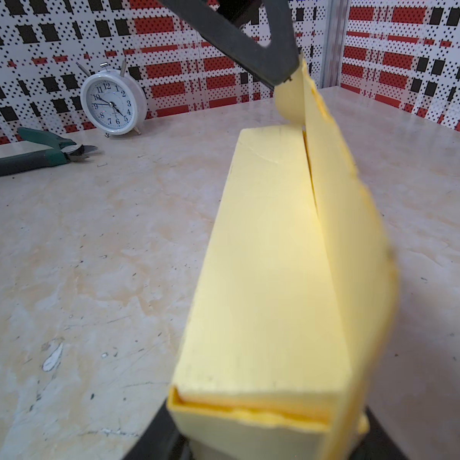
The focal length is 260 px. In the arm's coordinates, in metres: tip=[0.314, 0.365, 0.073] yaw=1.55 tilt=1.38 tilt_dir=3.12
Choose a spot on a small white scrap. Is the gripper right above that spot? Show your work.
Small white scrap: at (53, 360)
Spot straight below the gripper: (255, 371)
Error right in the image ≈ -0.130 m
Error up in the image ≈ 0.038 m
Image right, in the arm's axes = (cos(yaw), sin(yaw)) = (cos(1.55), sin(1.55)) = (0.021, 1.000)
Image up, in the arm's axes = (-sin(yaw), cos(yaw)) = (-1.000, 0.021)
Move = error right × image right + error up × image up = -0.130 × (0.021, 1.000) + 0.038 × (-1.000, 0.021) = (-0.041, -0.129) m
Target = tip + move = (0.314, 0.365) + (-0.041, -0.129) = (0.273, 0.236) m
Length of the move = √((-0.041)² + (-0.129)²) = 0.135 m
Lined up (within 0.02 m)? 0.135 ≥ 0.02, so no
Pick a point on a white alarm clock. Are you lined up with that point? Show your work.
White alarm clock: at (112, 94)
Spot straight below the gripper: (255, 371)
Error right in the image ≈ -0.218 m
Error up in the image ≈ 0.383 m
Image right, in the arm's axes = (cos(yaw), sin(yaw)) = (cos(1.55), sin(1.55)) = (0.021, 1.000)
Image up, in the arm's axes = (-sin(yaw), cos(yaw)) = (-1.000, 0.021)
Move = error right × image right + error up × image up = -0.218 × (0.021, 1.000) + 0.383 × (-1.000, 0.021) = (-0.388, -0.210) m
Target = tip + move = (0.314, 0.365) + (-0.388, -0.210) = (-0.074, 0.155) m
Length of the move = √((-0.388)² + (-0.210)²) = 0.441 m
Lined up (within 0.02 m)? 0.441 ≥ 0.02, so no
